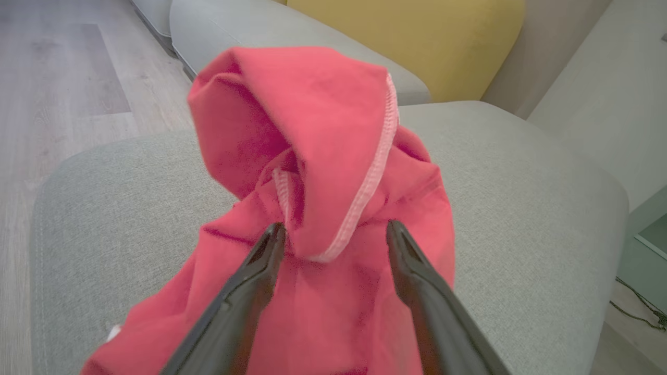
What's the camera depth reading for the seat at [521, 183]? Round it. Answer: 16 in.
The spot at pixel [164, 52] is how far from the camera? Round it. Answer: 58 in.
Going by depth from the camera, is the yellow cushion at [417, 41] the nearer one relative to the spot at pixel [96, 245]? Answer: No.
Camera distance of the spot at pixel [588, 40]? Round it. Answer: 28 in.
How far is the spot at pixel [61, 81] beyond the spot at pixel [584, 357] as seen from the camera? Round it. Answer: 33 in.
